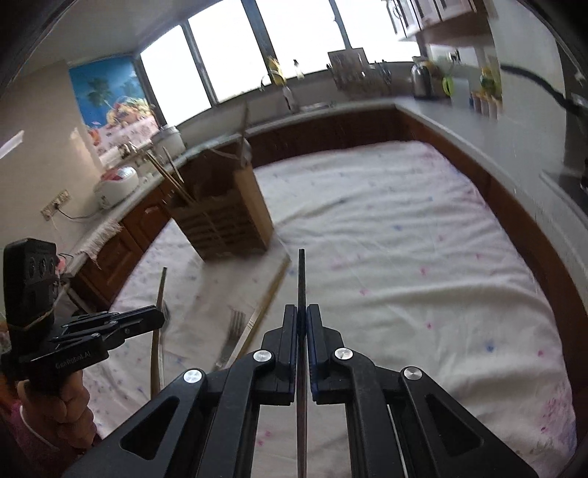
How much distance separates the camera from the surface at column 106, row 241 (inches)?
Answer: 31.5 inches
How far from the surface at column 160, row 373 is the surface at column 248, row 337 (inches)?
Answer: 5.9 inches
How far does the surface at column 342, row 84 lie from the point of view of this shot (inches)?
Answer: 48.7 inches
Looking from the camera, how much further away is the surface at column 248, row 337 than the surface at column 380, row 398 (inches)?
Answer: 8.0 inches
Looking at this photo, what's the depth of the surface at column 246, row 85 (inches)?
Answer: 63.2 inches
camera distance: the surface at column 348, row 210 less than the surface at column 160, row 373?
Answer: no
